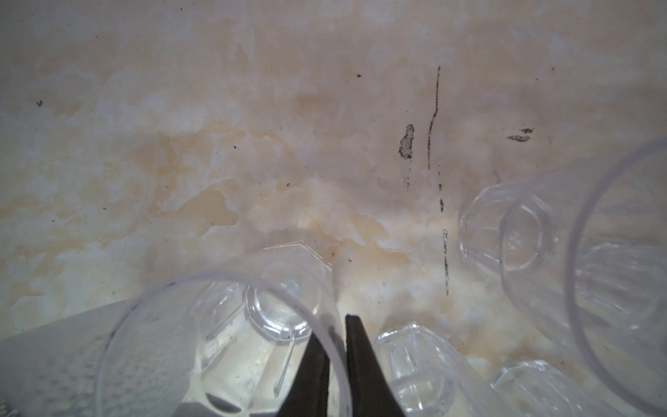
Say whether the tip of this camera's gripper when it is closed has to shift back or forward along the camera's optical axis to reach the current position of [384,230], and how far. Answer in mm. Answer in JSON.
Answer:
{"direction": "forward", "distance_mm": 66}

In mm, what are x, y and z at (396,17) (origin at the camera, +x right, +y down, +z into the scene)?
(42, -119, 159)

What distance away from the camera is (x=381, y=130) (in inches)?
6.30

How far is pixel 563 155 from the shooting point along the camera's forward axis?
15.7 centimetres

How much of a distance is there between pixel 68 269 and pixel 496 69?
0.327 m

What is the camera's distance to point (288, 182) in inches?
6.39

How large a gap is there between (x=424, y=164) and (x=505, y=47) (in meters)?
0.091

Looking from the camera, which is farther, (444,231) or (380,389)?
(444,231)

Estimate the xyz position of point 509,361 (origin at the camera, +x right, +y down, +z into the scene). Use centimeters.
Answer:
(11.9, 9.9, 15.9)

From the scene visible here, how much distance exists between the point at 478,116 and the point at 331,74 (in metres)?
0.103

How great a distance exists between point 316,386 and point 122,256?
7.07 inches

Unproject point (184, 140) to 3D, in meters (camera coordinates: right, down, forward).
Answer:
(-0.106, -0.043, 0.164)

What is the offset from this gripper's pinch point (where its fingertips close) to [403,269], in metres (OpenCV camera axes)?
(0.046, -0.010, 0.066)

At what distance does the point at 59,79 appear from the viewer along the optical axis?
0.544 feet

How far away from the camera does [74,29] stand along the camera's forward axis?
0.165 meters

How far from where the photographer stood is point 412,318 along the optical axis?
0.161 meters

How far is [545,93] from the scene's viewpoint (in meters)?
0.157

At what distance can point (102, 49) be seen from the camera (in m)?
0.165

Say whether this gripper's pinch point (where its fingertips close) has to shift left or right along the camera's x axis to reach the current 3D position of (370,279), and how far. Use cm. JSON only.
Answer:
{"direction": "right", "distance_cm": 2.4}

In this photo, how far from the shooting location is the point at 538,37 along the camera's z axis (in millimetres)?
156

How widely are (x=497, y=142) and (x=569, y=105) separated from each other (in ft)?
0.173

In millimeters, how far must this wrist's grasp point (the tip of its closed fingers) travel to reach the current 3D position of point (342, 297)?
68

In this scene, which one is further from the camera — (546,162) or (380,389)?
(546,162)

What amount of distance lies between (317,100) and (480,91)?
0.111m

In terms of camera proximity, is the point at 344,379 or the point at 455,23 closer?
the point at 344,379
